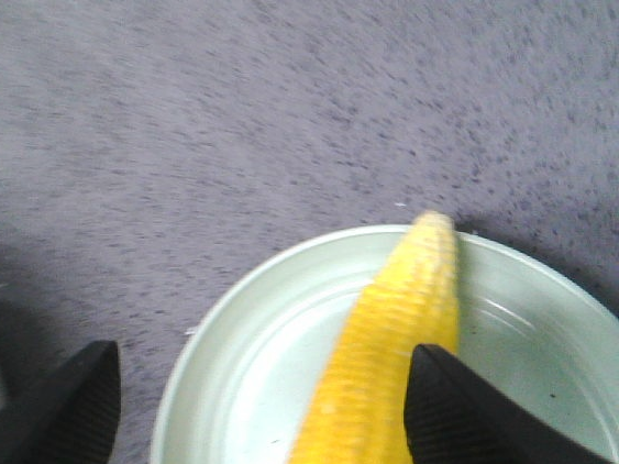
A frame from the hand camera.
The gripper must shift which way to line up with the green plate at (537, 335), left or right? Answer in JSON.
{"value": "right"}

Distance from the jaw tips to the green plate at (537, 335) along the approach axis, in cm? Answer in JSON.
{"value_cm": 7}

